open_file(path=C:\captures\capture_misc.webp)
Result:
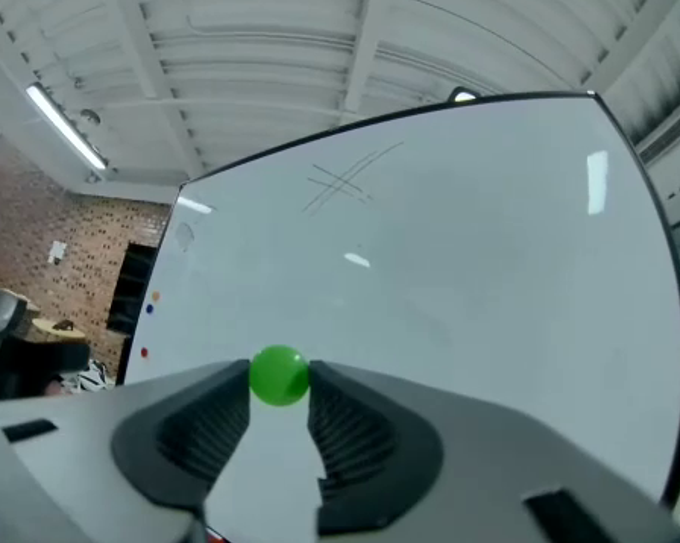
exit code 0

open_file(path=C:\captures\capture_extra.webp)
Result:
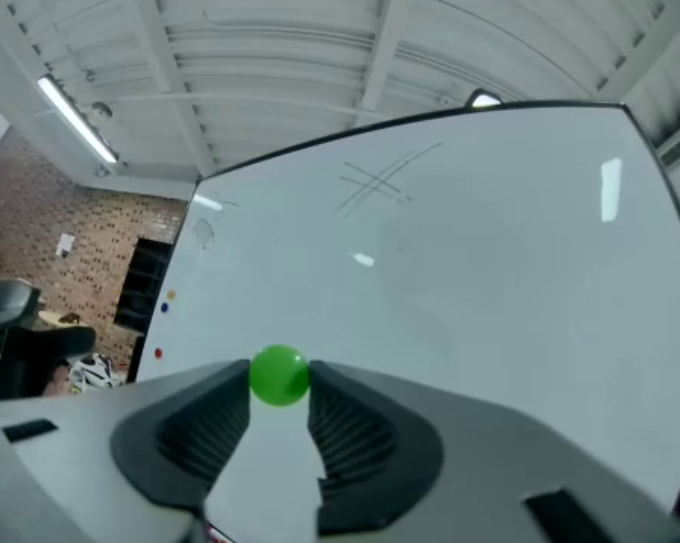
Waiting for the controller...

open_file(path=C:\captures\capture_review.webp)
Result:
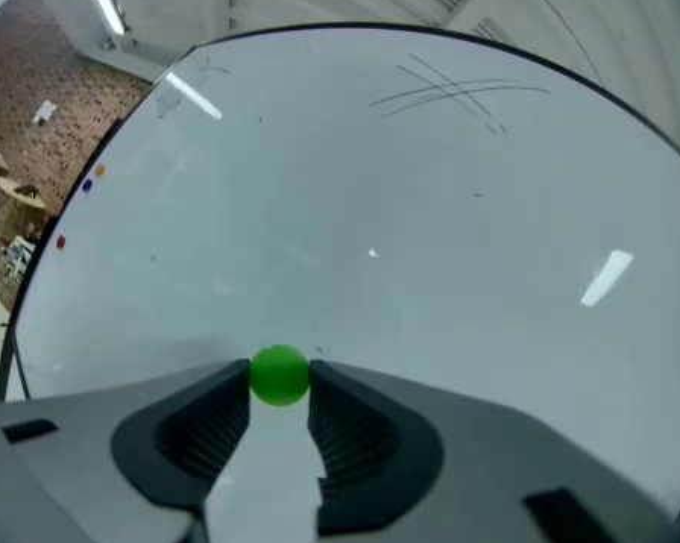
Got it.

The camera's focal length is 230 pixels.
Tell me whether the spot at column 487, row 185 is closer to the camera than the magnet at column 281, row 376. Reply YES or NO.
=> NO
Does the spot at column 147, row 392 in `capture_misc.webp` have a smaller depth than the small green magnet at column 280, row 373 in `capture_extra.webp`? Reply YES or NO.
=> YES
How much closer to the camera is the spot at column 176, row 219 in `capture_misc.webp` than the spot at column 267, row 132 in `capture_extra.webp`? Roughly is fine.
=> 1204 millimeters
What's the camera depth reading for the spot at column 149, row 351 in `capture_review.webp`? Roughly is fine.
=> 165 millimeters
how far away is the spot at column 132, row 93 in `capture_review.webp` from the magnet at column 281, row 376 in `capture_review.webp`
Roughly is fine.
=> 3199 millimeters
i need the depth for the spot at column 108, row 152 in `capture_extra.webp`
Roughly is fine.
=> 1394 millimeters
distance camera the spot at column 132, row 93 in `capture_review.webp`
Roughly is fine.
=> 1388 millimeters
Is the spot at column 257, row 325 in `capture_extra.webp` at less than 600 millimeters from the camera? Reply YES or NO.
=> YES
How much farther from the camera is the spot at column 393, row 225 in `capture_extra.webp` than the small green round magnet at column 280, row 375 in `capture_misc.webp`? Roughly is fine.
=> 262 millimeters
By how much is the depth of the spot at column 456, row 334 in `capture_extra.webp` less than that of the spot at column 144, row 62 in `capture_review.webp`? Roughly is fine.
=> 1078 millimeters
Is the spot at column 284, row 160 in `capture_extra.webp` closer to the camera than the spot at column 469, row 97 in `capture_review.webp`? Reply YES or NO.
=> NO
